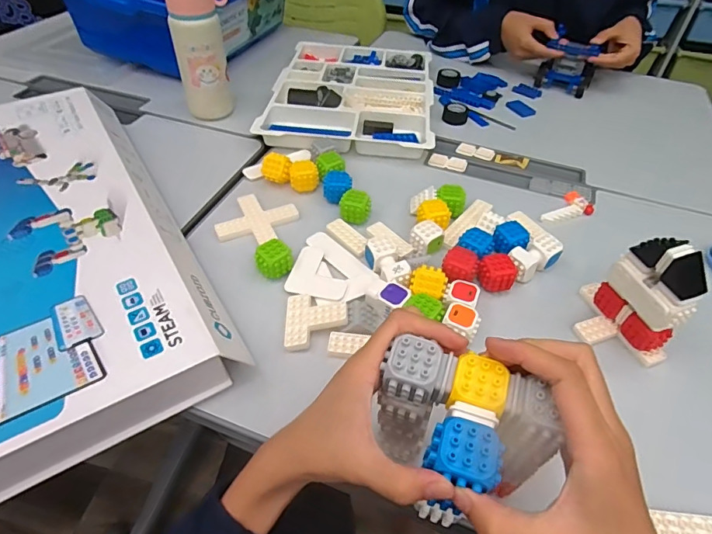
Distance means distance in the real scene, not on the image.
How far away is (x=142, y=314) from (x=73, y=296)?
0.237ft

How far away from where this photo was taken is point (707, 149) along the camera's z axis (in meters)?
0.752

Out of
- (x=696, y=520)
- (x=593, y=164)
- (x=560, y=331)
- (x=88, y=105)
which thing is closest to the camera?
(x=696, y=520)

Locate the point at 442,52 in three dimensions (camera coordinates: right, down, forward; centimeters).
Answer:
(18.7, -45.9, 97.8)

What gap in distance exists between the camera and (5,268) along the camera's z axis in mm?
442

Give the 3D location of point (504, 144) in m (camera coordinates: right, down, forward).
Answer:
(0.245, -0.201, 0.752)

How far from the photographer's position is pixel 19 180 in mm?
535

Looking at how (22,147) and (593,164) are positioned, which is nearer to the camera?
(22,147)

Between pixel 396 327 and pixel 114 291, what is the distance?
284 mm

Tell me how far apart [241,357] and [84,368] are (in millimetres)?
123

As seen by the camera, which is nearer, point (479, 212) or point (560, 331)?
point (560, 331)

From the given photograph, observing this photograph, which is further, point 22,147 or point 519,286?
point 22,147

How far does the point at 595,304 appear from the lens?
0.483 meters

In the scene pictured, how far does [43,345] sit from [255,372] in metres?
0.174

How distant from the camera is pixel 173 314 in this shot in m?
0.404

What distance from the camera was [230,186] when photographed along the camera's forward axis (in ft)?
2.068

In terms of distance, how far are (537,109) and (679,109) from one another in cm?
28.4

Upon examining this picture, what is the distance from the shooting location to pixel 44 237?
47.1 centimetres

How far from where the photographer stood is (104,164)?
0.557 metres

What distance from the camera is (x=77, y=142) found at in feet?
1.955

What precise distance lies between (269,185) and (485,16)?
0.665 meters

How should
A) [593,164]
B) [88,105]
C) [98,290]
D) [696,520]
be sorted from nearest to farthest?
[696,520] < [98,290] < [88,105] < [593,164]

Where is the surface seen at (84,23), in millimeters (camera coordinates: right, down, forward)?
(-501, -449, 848)
